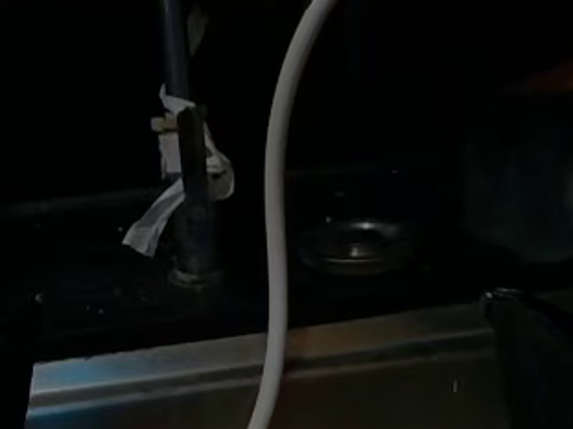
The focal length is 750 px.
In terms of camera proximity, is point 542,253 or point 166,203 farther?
point 542,253

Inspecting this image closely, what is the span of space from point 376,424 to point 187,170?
175 mm

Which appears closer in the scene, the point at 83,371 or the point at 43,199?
the point at 83,371

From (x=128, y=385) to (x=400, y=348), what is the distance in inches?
5.99

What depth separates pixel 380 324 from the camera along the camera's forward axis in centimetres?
43.0

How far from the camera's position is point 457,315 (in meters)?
0.438

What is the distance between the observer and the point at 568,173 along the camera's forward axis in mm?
452

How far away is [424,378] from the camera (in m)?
0.418

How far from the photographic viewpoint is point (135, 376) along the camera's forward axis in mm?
401

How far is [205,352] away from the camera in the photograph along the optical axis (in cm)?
41.2

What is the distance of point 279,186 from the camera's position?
0.386 metres

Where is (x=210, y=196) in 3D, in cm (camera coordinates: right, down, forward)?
(-4.1, -1.0, 39.6)

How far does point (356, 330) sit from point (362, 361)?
0.76 inches

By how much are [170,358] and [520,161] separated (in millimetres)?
235

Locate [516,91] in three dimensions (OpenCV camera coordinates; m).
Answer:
(0.134, -0.073, 0.453)

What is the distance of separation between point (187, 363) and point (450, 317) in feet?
0.501

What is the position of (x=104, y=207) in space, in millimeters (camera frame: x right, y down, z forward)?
(-116, -5, 461)

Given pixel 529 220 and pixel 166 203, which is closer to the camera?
pixel 166 203

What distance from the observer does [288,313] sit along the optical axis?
42.7cm

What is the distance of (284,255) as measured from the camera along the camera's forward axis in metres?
0.399

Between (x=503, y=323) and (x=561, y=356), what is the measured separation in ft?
0.046
